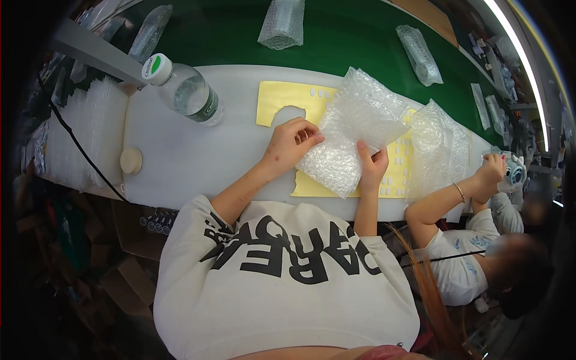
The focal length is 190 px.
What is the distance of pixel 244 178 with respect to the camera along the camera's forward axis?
0.313 metres

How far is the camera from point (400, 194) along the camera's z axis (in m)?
0.414

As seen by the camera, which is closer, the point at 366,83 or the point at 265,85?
the point at 366,83

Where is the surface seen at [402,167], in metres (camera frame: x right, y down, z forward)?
(0.267, -0.038, 0.406)

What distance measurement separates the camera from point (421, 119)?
333 millimetres

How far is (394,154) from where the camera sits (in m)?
0.400

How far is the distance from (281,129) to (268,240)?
0.172 meters

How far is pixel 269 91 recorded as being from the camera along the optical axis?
342mm

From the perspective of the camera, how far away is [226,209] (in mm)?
313

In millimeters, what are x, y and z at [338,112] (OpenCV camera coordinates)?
(74, -121, 301)

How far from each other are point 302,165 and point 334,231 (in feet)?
0.429

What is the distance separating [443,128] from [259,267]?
594 mm

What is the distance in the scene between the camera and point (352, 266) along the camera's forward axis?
0.228 metres

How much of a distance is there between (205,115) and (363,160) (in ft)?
0.953

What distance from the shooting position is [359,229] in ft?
1.285

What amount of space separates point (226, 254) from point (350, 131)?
283 mm

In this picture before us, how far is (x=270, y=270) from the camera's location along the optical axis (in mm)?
194

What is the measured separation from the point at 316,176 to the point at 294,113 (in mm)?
141

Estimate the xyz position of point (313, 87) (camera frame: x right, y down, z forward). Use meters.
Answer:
(0.037, -0.199, 0.350)
